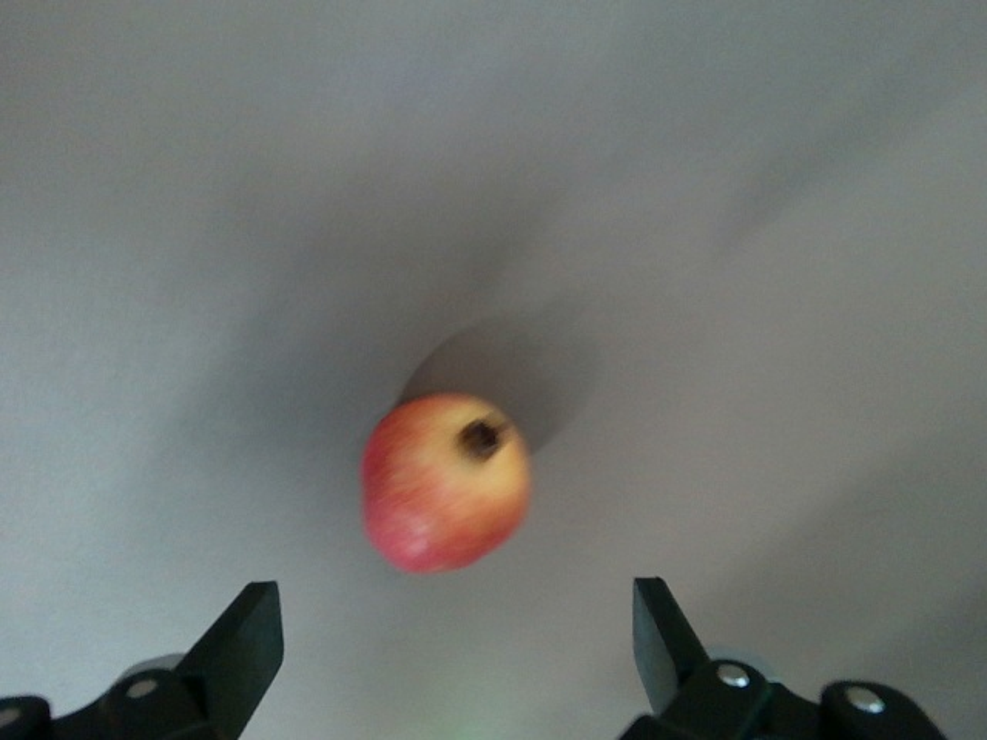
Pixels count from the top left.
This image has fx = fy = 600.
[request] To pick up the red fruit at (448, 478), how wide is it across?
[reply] 7.2 centimetres
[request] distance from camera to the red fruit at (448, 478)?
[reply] 24.1 centimetres
